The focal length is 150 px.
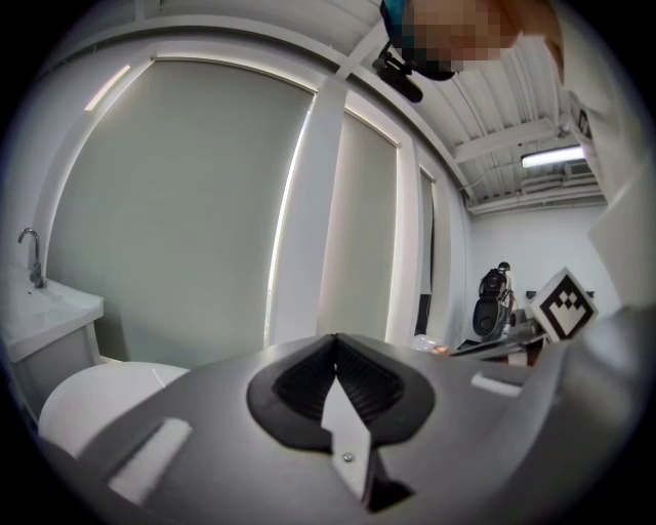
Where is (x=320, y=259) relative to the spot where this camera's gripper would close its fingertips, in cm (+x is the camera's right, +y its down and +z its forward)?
(-6.4, -6.2, 63.3)

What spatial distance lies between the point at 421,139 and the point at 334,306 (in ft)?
6.684

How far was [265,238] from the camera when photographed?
2.460 feet

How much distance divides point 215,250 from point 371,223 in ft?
3.344

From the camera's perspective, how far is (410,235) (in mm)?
1190

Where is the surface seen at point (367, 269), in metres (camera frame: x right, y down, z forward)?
(0.261, 0.055, 1.111)

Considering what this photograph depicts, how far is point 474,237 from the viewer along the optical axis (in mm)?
2233

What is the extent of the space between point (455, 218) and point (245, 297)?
2.447 meters

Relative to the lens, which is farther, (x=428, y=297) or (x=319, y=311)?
(x=428, y=297)

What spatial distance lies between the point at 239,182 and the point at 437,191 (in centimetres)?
223.0

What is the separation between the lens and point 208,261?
1.977 ft

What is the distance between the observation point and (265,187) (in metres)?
0.743

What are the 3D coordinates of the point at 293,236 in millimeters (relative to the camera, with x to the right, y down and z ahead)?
(-173, -115, 683)

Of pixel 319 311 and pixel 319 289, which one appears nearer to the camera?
pixel 319 289

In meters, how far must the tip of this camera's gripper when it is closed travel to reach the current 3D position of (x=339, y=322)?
0.944

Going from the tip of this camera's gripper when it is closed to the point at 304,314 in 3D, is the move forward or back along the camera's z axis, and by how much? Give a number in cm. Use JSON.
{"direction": "forward", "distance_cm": 58.6}

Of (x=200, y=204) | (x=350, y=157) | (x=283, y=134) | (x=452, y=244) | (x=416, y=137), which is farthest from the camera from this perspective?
(x=452, y=244)

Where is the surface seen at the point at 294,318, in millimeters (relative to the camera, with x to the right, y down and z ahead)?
(-170, 260, 671)

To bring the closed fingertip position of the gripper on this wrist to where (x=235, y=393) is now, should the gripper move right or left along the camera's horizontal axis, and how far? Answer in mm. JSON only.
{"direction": "left", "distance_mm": 49}

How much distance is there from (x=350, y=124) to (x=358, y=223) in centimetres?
89.5

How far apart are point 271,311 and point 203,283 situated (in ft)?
1.138

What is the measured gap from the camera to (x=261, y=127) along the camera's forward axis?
2.318ft

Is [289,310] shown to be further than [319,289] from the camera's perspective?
No

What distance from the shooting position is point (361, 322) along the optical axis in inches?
42.62

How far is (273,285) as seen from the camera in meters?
0.732

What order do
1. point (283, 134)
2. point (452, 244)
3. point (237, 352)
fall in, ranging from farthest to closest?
point (452, 244), point (283, 134), point (237, 352)

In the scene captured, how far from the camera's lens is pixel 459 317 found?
5.891ft
